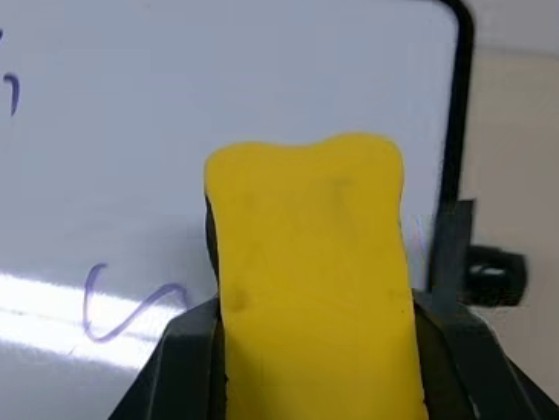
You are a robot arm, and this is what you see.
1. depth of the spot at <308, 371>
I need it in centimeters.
9 cm
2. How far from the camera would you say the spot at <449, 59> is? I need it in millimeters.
157 mm
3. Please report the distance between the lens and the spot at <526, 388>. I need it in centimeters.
7 cm
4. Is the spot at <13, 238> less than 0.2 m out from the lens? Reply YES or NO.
YES
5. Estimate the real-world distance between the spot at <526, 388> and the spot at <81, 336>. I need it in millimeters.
93 mm
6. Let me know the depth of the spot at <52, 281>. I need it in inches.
5 in
